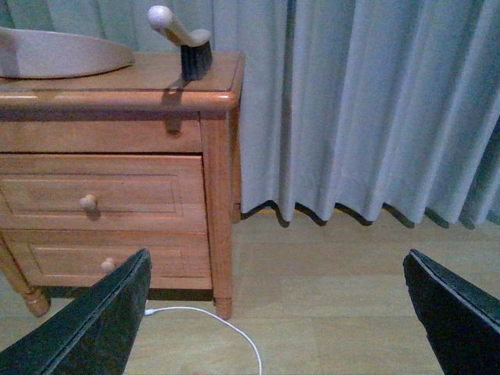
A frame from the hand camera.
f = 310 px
Input: If the goal is to close the gap to the brush handle at (164, 21), should the gripper travel up or down in the image?
Output: up
Input: Does a forward translation of 73 cm carry the gripper's fingertips past the point level with the wooden nightstand at (120, 159)? (yes/no)
Output: yes
Input: Is the brush handle at (164, 21) located left of the jaws in this frame? (yes/no)
Output: yes
Input: Quick question: if the gripper goes left, does it move toward the wooden nightstand at (120, 159)? (yes/no)
Output: yes
Input: with the wooden nightstand at (120, 159) as reference, is the brush handle at (164, 21) up or down in the image
Output: up
